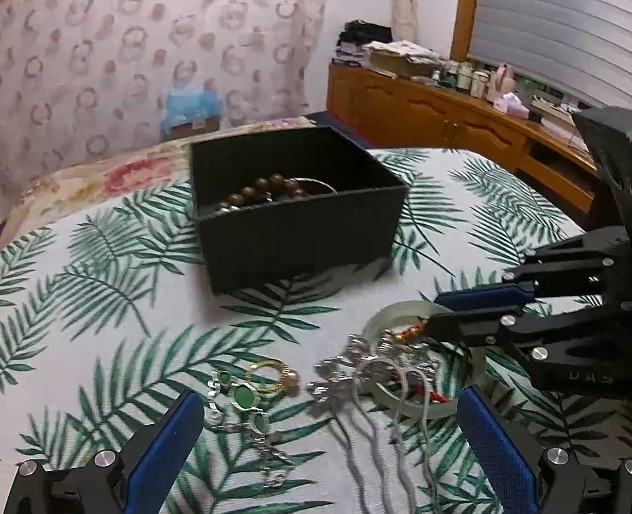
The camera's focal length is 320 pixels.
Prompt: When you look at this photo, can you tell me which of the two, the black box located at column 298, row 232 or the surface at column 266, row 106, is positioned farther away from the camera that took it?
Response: surface at column 266, row 106

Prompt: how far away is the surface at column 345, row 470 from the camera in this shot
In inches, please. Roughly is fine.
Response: 4

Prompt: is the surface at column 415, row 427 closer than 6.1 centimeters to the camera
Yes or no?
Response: No

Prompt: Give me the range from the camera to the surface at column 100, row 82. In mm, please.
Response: 1349

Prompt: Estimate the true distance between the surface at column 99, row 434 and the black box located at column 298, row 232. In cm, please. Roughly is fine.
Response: 16

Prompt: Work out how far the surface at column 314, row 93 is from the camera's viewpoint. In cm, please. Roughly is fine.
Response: 212

